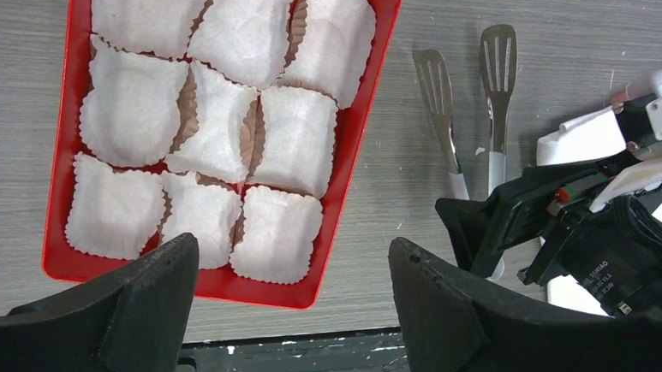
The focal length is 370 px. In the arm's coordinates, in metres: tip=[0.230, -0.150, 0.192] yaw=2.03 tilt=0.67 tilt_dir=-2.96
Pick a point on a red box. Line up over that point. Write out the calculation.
Red box: pixel (68, 264)
Where the gripper would land: (252, 174)
Gap right in the image ~ -0.139 m
Gap up in the image ~ -0.057 m
Image right, in the arm's axes = (cos(yaw), sin(yaw)) = (cos(2.03), sin(2.03)) = (-0.443, 0.896)
Image up, in the arm's axes = (-sin(yaw), cos(yaw)) = (-0.896, -0.443)
Move = gap right * image right + gap up * image up = -0.139 * (-0.443, 0.896) + (-0.057) * (-0.896, -0.443) = (0.113, -0.099) m
New position = tip + move = (0.230, -0.150) + (0.113, -0.099) = (0.343, -0.249) m
Length of the move = sqrt(0.113**2 + (-0.099)**2) = 0.150 m
Lined up to begin with (within 0.02 m)? 0.150 >= 0.02, so no
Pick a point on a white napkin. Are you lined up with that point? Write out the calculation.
White napkin: pixel (587, 139)
Where the gripper would land: (252, 174)
Gap right in the image ~ 0.318 m
Gap up in the image ~ 0.027 m
Image right, in the arm's axes = (cos(yaw), sin(yaw)) = (cos(2.03), sin(2.03)) = (-0.443, 0.896)
Image up, in the arm's axes = (-sin(yaw), cos(yaw)) = (-0.896, -0.443)
Move = gap right * image right + gap up * image up = 0.318 * (-0.443, 0.896) + 0.027 * (-0.896, -0.443) = (-0.165, 0.273) m
New position = tip + move = (0.230, -0.150) + (-0.165, 0.273) = (0.065, 0.123) m
Length of the move = sqrt((-0.165)**2 + 0.273**2) = 0.319 m
Lined up (within 0.02 m)? 0.319 >= 0.02, so no
